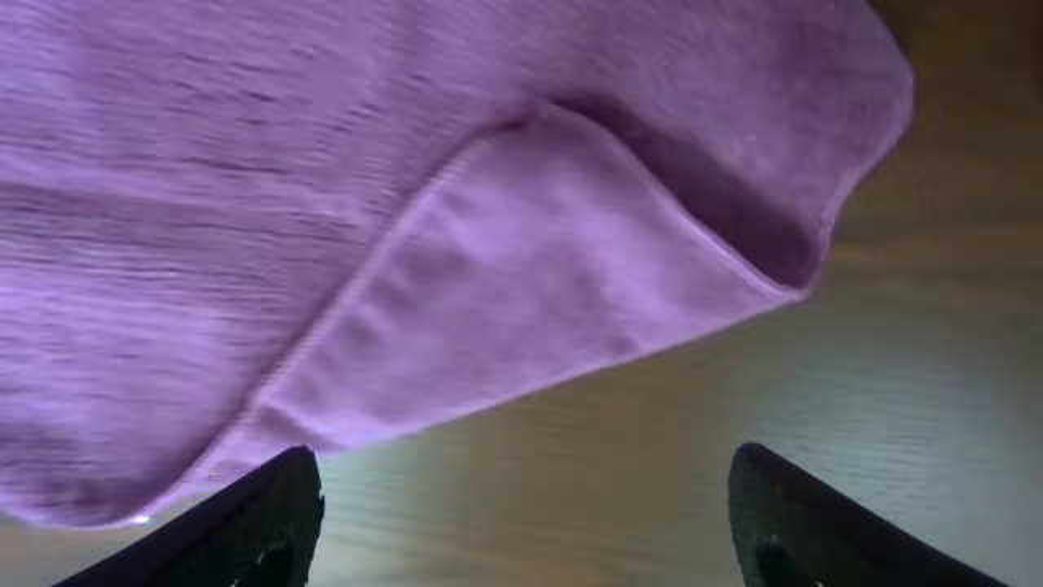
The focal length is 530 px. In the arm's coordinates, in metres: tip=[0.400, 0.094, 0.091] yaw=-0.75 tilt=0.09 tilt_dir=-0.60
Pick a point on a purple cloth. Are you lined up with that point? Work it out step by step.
Purple cloth: pixel (375, 211)
Going straight down, the gripper lands at: (491, 275)
Offset right in the picture ≈ -0.037 m
Offset up in the picture ≈ 0.024 m
Picture right, in the arm's axes = (cos(yaw), sin(yaw)) = (cos(-0.75), sin(-0.75)) = (0.732, -0.682)
Picture up, in the arm's axes = (-sin(yaw), cos(yaw)) = (0.682, 0.732)
Move = offset right × picture right + offset up × picture up = -0.037 × (0.732, -0.682) + 0.024 × (0.682, 0.732) = (-0.011, 0.043) m
Goal = tip + move = (0.400, 0.094) + (-0.011, 0.043) = (0.389, 0.137) m
Length of the move = √((-0.011)² + 0.043²) = 0.044 m
Lined up (within 0.02 m)? 0.044 ≥ 0.02, so no
